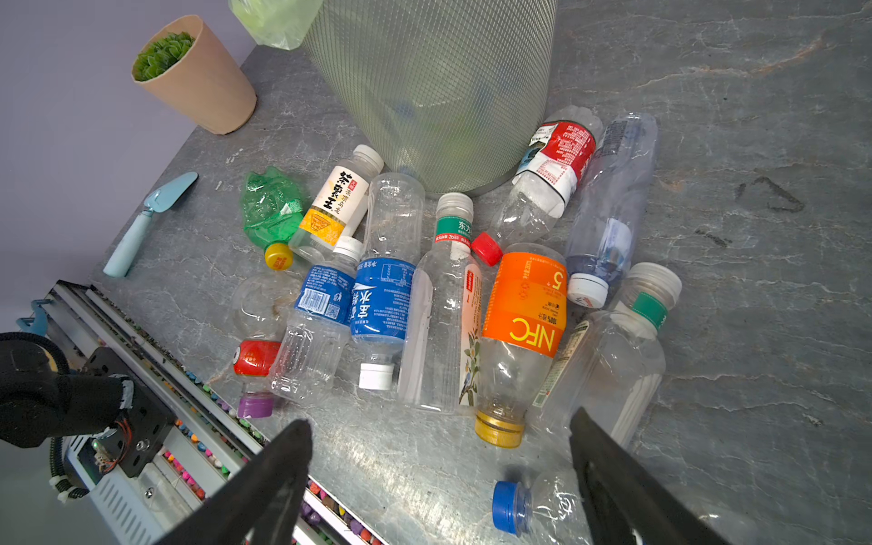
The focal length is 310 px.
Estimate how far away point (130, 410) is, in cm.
38.6
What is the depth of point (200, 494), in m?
0.334
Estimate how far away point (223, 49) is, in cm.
50.1
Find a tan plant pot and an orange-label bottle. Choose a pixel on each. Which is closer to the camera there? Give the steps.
Tan plant pot: at (204, 86), depth ≈ 47.9 cm
Orange-label bottle: at (525, 320), depth ≈ 25.3 cm
Compare the depths: 25.3 < 47.9
Answer: orange-label bottle
